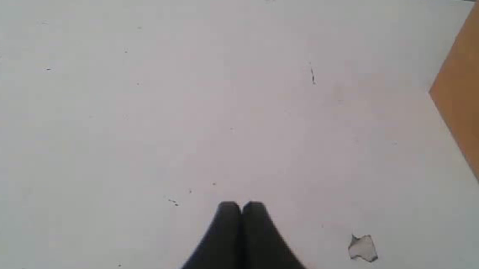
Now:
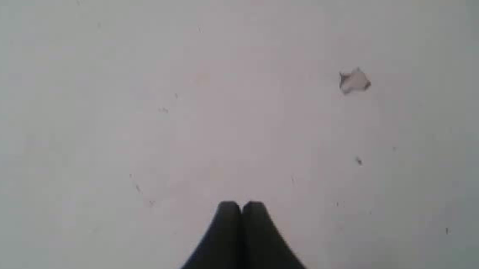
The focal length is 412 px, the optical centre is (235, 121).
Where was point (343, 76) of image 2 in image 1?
[354, 238]
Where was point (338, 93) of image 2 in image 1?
[345, 254]
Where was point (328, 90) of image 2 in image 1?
[337, 246]
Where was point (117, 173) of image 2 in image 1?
[109, 254]
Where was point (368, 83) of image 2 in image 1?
[375, 257]
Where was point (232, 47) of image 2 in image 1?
[257, 160]
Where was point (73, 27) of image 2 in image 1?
[113, 75]
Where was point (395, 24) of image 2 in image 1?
[413, 202]
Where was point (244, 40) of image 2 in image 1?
[270, 158]
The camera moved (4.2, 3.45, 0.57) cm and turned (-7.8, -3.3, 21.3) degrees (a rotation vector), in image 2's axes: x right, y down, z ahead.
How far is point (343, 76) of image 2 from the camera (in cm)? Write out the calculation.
Same point in image 1: (354, 238)
Lens distortion: small
Corrected for the turn = (354, 238) rotated by (7.8, 3.3, -21.3) degrees = (401, 127)
Parallax in x = 401 - 343 = 58 px
Pixels from centre = 401 - 235 = 166 px
Depth = (focal length * move right - pixels from centre * move ahead) / parallax = (412 * 4.2 - 166 * 0.57) / 58 = (1730.4 - 94.62) / 58 = 1635.78 / 58 = 28.2 cm
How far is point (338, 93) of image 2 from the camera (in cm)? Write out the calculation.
Same point in image 1: (345, 254)
Lens distortion: small
Corrected for the turn = (345, 254) rotated by (7.8, 3.3, -21.3) degrees = (398, 145)
Parallax in x = 398 - 338 = 60 px
Pixels from centre = 398 - 235 = 163 px
Depth = (focal length * move right - pixels from centre * move ahead) / parallax = (412 * 4.2 - 163 * 0.57) / 60 = (1730.4 - 92.91) / 60 = 1637.49 / 60 = 27.3 cm
